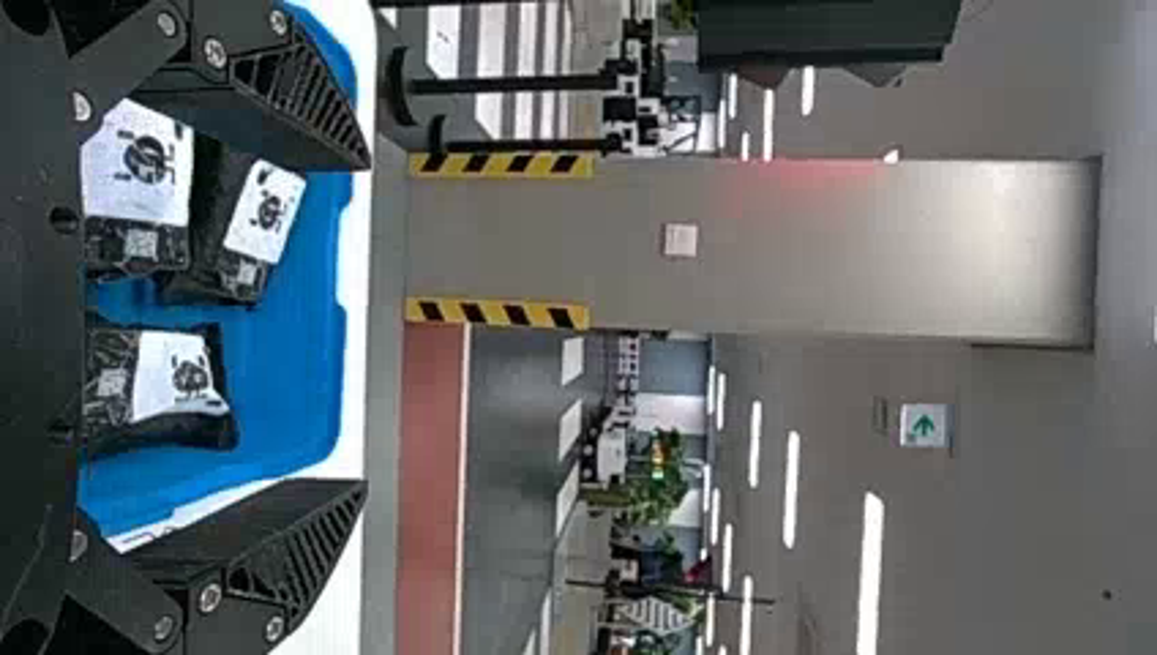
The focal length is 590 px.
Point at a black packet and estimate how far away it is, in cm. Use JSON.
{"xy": [154, 369], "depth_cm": 35.4}
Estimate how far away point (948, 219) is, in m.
2.229
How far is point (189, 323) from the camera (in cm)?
42.6
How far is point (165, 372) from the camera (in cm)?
36.1
